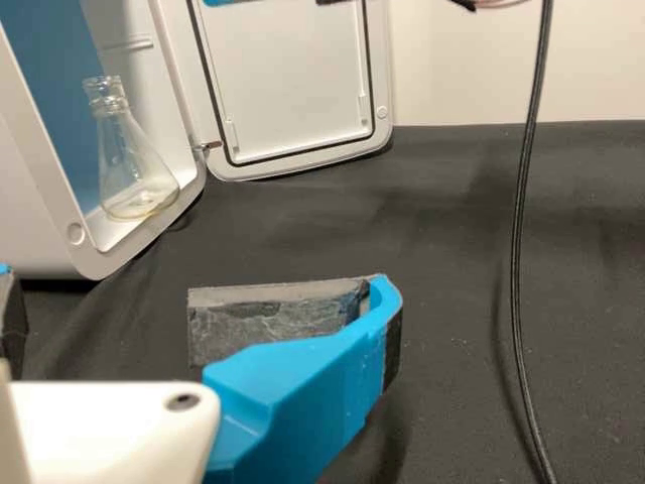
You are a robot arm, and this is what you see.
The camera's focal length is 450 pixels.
Give me the range from the camera to point x=209, y=261. Reply in plain English.
Answer:
The depth of point x=209, y=261 is 43.4cm.
What's farther from the viewpoint: the flask at x=126, y=162 or point x=155, y=112? Reply in plain English.
Answer:
Of the flask at x=126, y=162 and point x=155, y=112, the more remote from the camera is point x=155, y=112.
Need to know the nearer one: point x=415, y=31 or point x=628, y=150. Reply in plain English.
Answer:
Of the two, point x=415, y=31 and point x=628, y=150, the one nearest the camera is point x=628, y=150.
Is point x=608, y=243 or point x=641, y=176 the nearer one? Reply in plain English.
Answer:
Of point x=608, y=243 and point x=641, y=176, the camera is closer to point x=608, y=243.
